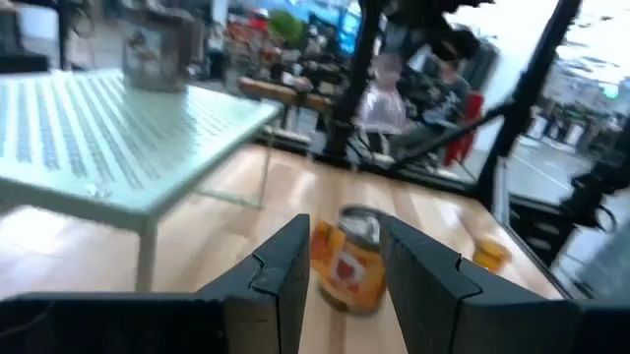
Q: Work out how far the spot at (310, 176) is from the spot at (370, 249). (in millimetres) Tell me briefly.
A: Looks like 379 mm.
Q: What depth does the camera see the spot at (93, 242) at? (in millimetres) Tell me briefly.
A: Around 347 mm.
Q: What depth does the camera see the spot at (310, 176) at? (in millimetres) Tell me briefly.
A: About 667 mm.
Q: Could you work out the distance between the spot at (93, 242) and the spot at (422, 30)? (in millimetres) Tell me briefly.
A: Approximately 458 mm.
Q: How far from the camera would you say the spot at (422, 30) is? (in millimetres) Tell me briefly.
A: 396 mm or so.
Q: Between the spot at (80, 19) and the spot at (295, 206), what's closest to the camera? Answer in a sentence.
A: The closer one is the spot at (295, 206).
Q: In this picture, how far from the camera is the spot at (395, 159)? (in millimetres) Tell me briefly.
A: Depth: 802 mm.
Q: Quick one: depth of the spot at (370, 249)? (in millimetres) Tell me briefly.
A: Roughly 301 mm.
